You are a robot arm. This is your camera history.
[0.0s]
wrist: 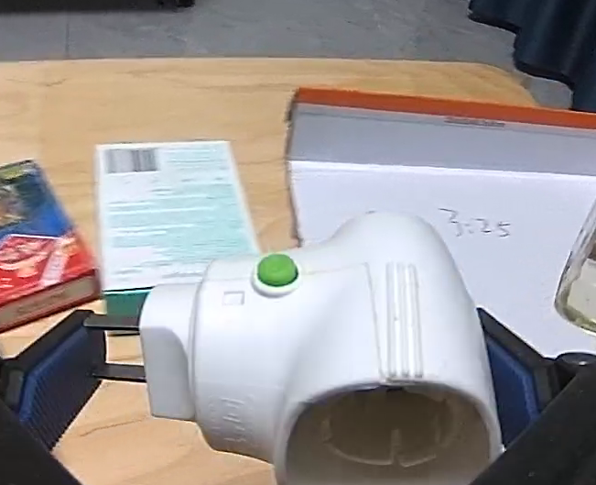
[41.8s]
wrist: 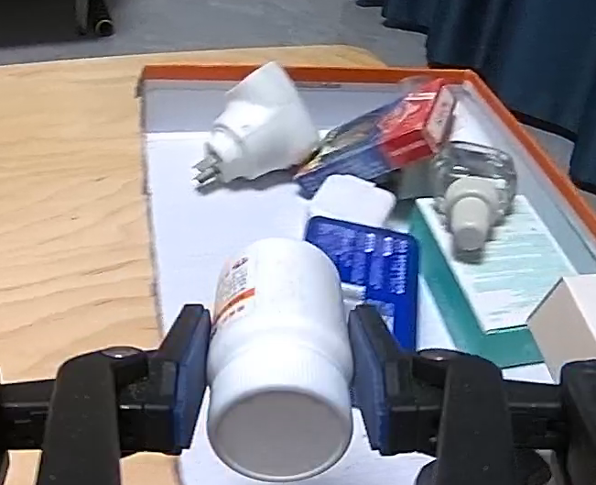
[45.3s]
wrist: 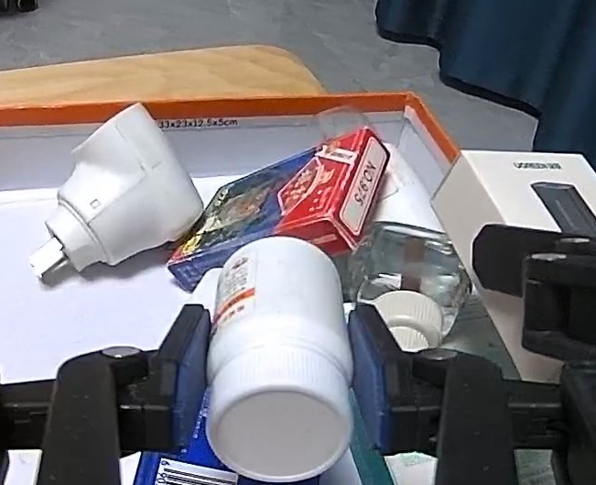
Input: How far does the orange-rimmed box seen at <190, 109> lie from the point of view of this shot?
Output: 0.322 m
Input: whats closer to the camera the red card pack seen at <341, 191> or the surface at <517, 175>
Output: the surface at <517, 175>
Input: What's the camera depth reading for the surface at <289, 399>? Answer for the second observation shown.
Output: 0.126 m
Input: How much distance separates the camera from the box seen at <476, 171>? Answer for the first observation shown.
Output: 0.403 m
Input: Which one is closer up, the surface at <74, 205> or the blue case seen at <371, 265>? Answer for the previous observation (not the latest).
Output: the blue case seen at <371, 265>
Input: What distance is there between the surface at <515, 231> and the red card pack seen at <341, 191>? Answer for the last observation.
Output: 0.089 m
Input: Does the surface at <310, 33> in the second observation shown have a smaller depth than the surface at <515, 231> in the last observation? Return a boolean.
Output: false
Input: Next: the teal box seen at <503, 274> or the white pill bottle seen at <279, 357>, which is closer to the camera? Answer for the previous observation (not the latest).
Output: the white pill bottle
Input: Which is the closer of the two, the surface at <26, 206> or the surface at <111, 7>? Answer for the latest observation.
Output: the surface at <26, 206>
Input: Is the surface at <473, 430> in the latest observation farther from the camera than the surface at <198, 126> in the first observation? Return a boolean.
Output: false
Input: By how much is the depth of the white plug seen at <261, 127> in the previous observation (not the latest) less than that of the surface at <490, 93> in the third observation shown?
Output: 0.874 m
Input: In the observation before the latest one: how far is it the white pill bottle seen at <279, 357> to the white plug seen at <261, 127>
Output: 0.264 m
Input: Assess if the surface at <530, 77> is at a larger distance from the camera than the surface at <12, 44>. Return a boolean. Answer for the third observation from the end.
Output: true
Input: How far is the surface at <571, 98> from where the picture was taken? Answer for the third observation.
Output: 1.012 m
